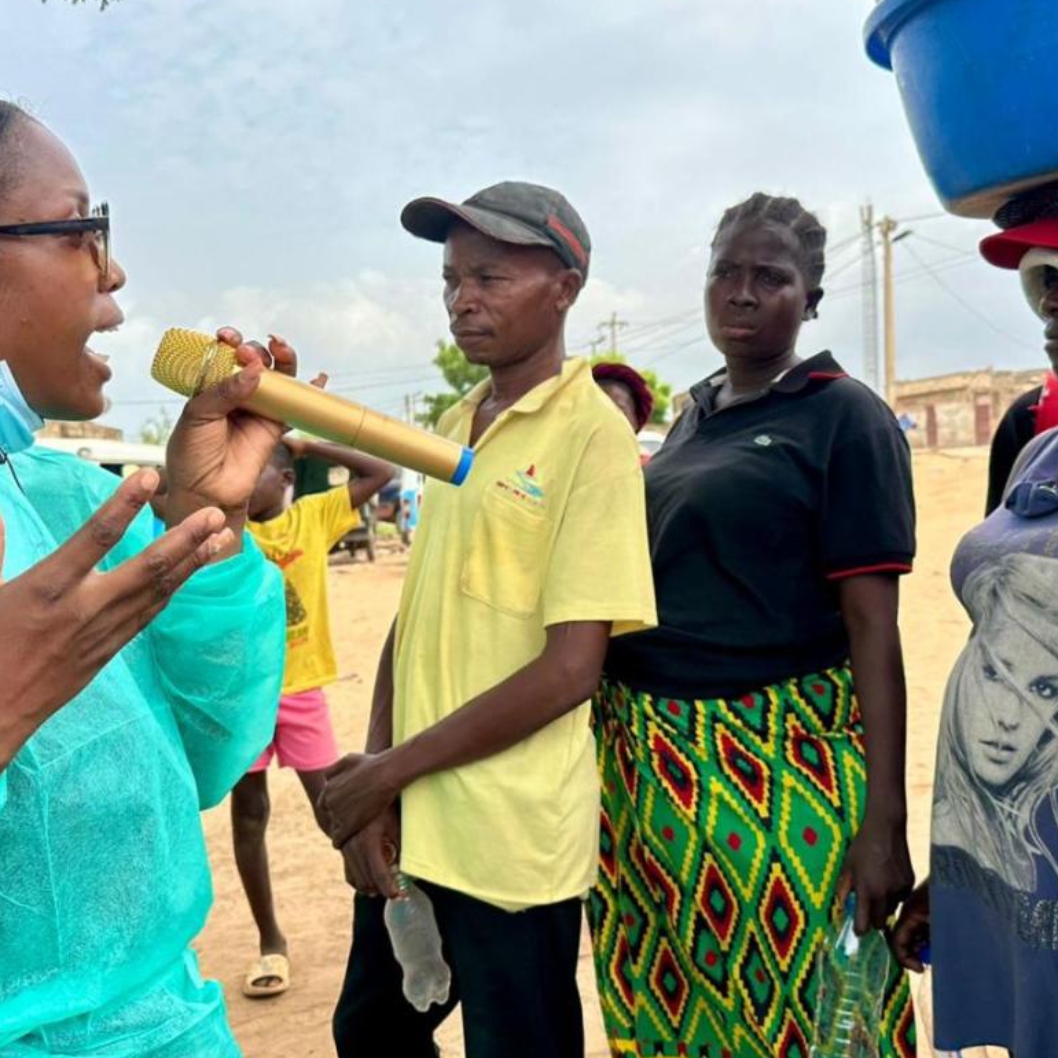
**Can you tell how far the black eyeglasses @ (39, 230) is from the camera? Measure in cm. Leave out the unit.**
94.4

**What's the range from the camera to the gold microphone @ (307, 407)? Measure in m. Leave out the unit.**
1.091

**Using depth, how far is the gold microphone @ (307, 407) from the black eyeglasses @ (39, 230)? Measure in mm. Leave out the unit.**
227

